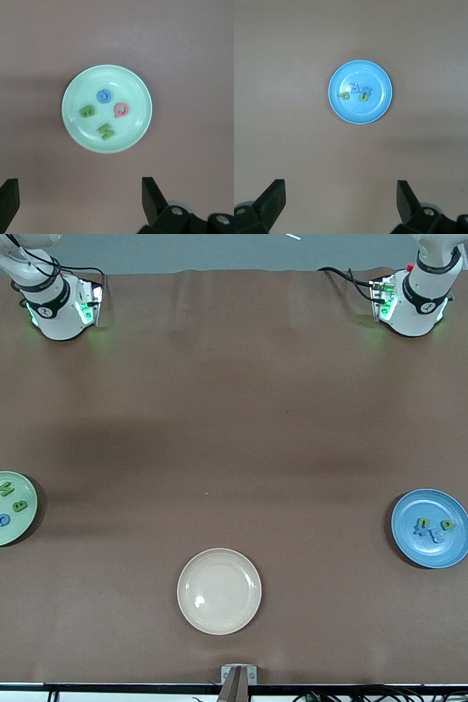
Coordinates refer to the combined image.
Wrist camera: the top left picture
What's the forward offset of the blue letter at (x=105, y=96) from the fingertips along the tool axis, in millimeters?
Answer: 316 millimeters
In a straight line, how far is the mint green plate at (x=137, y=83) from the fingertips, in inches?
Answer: 12.9 inches
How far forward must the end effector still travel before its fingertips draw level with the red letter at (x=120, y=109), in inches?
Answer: 12.4 inches
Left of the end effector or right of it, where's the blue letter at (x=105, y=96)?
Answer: right
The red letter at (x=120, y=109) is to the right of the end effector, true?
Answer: yes
